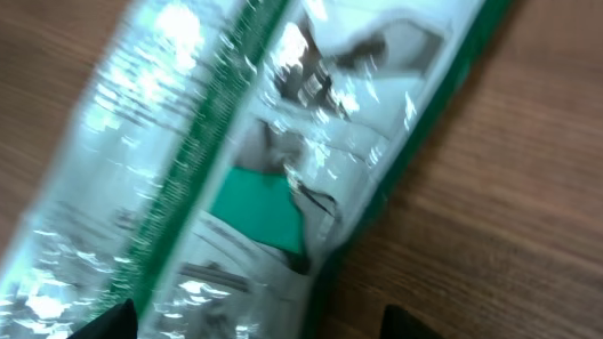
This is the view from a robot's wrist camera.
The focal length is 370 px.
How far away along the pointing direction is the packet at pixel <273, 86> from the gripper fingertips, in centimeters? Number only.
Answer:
6.0
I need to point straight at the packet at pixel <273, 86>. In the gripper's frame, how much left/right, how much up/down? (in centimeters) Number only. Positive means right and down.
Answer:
[0.5, -4.9]
